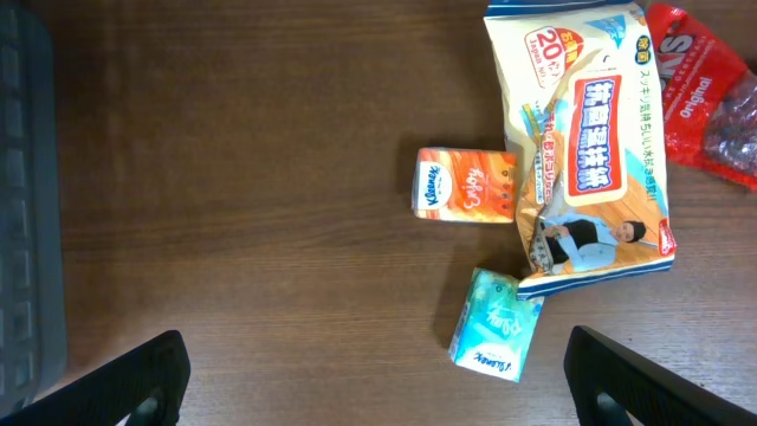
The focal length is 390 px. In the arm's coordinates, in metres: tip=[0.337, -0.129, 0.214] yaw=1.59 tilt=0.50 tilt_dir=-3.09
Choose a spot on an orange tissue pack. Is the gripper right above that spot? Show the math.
Orange tissue pack: at (464, 185)
Spot straight below the gripper: (381, 266)
Offset right in the image ≈ 0.061 m
Offset up in the image ≈ 0.065 m
Image right, in the arm's axes = (cos(yaw), sin(yaw)) = (cos(1.59), sin(1.59)) = (-0.019, 1.000)
Image up, in the arm's axes = (-sin(yaw), cos(yaw)) = (-1.000, -0.019)
Move = offset right * image right + offset up * image up = 0.061 * (-0.019, 1.000) + 0.065 * (-1.000, -0.019) = (-0.066, 0.060) m
Target = tip + move = (0.337, -0.129) + (-0.066, 0.060) = (0.271, -0.069) m
Length of the move = sqrt((-0.066)^2 + 0.060^2) = 0.089 m
Lined up (within 0.02 m)? 0.089 >= 0.02, so no
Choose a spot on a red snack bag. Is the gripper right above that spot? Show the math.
Red snack bag: at (707, 82)
Spot straight below the gripper: (381, 266)
Offset right in the image ≈ 0.236 m
Offset up in the image ≈ 0.140 m
Image right, in the arm's axes = (cos(yaw), sin(yaw)) = (cos(1.59), sin(1.59)) = (-0.019, 1.000)
Image up, in the arm's axes = (-sin(yaw), cos(yaw)) = (-1.000, -0.019)
Move = offset right * image right + offset up * image up = 0.236 * (-0.019, 1.000) + 0.140 * (-1.000, -0.019) = (-0.144, 0.233) m
Target = tip + move = (0.337, -0.129) + (-0.144, 0.233) = (0.193, 0.104) m
Length of the move = sqrt((-0.144)^2 + 0.233^2) = 0.274 m
Lined up (within 0.02 m)? 0.274 >= 0.02, so no
